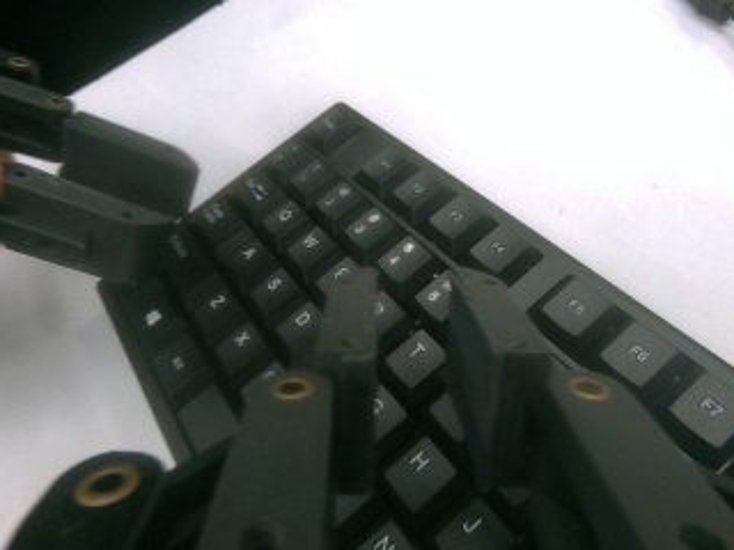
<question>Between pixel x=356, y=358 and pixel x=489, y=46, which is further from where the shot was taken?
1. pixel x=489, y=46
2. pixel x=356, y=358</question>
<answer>1</answer>
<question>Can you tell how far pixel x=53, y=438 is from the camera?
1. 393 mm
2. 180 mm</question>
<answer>2</answer>
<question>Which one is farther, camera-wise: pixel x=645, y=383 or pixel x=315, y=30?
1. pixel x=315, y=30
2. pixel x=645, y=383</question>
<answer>1</answer>
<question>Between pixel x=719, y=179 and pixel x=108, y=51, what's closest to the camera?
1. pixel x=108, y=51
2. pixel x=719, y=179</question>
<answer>2</answer>
